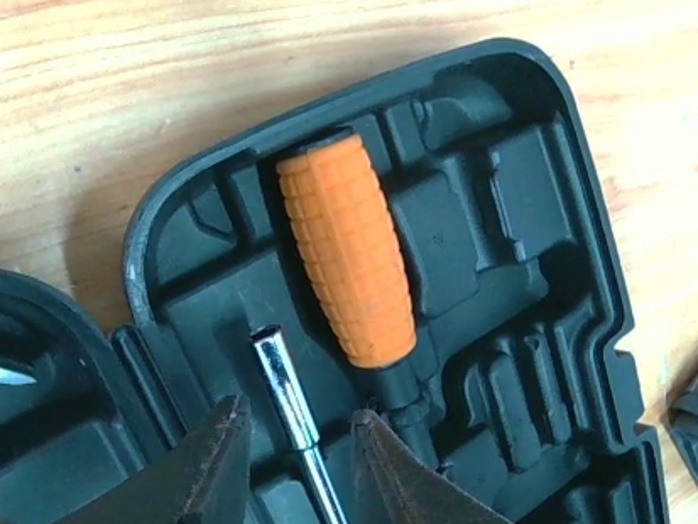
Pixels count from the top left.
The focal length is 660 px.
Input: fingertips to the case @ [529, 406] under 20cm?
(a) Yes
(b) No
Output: (a) Yes
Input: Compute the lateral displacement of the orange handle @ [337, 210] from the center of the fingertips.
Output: 0.9cm right
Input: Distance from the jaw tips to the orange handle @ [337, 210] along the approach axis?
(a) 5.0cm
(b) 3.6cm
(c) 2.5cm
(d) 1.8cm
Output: (a) 5.0cm
